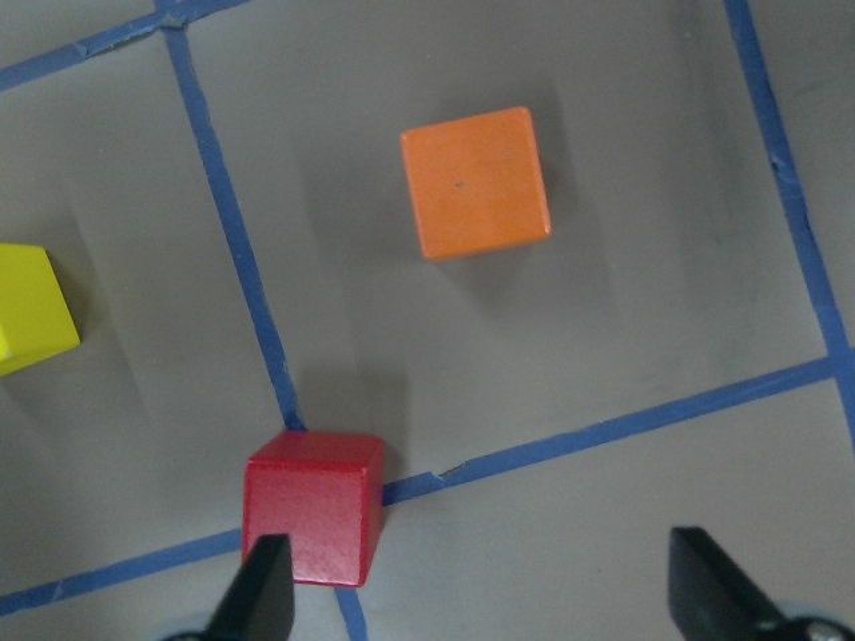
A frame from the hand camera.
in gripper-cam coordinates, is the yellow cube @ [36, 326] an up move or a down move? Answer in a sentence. The answer is up.
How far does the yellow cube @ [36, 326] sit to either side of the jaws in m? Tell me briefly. About 0.181 meters left.
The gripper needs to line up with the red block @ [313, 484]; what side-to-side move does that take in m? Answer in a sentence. That's 0.058 meters left.
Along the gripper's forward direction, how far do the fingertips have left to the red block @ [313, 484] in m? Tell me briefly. Close to 0.078 meters.
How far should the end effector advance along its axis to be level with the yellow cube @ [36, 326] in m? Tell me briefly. 0.107 meters ahead.
